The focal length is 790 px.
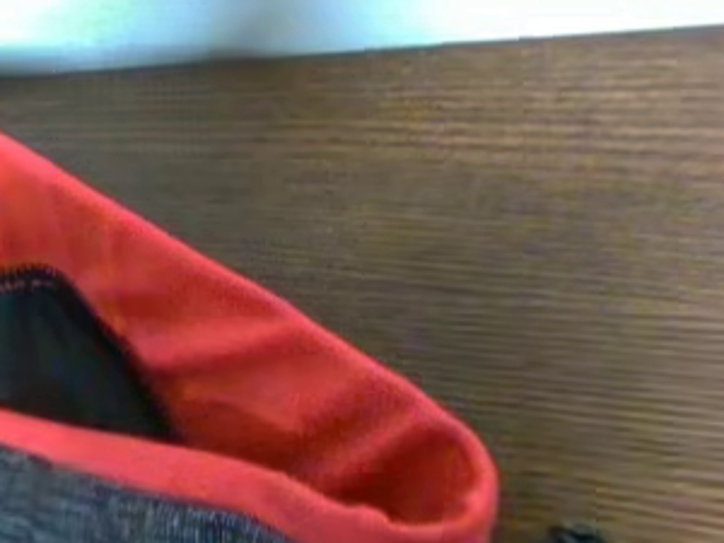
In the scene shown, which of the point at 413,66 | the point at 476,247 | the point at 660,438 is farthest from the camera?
the point at 413,66

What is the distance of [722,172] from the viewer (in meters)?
0.159

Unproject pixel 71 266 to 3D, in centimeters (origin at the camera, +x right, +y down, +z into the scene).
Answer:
(-6.2, -0.1, 16.0)

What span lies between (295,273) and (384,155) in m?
0.033

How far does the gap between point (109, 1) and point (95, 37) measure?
17mm

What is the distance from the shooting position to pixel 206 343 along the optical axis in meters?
0.143

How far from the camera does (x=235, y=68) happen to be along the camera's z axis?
200mm

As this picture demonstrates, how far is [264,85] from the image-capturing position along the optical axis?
196mm

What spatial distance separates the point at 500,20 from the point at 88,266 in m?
0.102

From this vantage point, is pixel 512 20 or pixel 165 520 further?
pixel 512 20

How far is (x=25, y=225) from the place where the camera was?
0.535ft

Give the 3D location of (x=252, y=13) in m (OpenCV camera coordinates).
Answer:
(-0.026, -0.061, 0.185)

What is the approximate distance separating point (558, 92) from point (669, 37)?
0.023 meters

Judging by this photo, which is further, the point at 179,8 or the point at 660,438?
the point at 179,8

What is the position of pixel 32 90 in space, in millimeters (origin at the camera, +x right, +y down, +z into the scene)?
(-97, -54, 218)

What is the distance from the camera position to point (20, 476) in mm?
138

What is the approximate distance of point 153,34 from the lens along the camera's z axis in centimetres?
19.8

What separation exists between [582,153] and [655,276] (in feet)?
0.095

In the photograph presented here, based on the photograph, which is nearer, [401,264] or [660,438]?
[660,438]

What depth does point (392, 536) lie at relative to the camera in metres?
0.108

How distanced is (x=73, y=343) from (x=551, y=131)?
0.362ft

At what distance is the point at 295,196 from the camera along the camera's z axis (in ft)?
0.593

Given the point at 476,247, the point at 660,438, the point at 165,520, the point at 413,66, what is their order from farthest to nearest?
the point at 413,66, the point at 476,247, the point at 660,438, the point at 165,520
